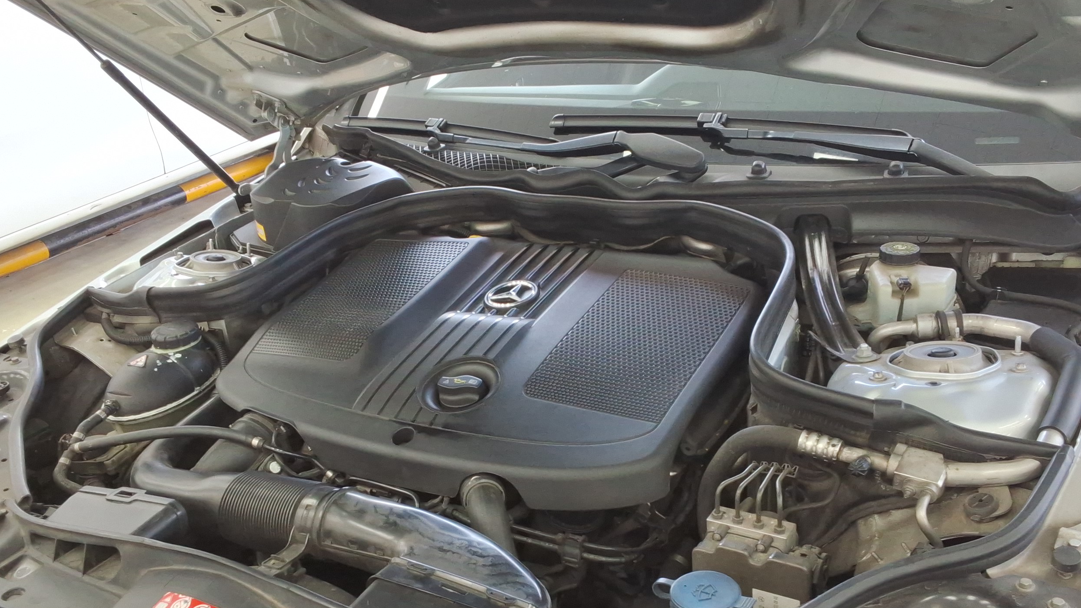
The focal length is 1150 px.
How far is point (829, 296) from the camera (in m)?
1.459
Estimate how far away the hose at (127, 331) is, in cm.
184.9
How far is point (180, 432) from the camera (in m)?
1.492
